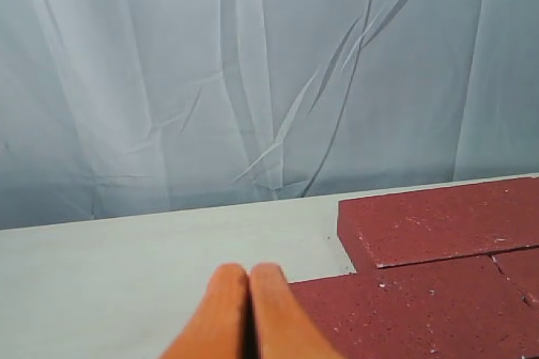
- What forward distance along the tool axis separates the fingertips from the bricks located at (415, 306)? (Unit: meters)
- 0.287 m.
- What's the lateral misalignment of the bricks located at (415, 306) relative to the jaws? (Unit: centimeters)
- Right: 14.8 cm.
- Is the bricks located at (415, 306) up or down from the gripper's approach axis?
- Down.
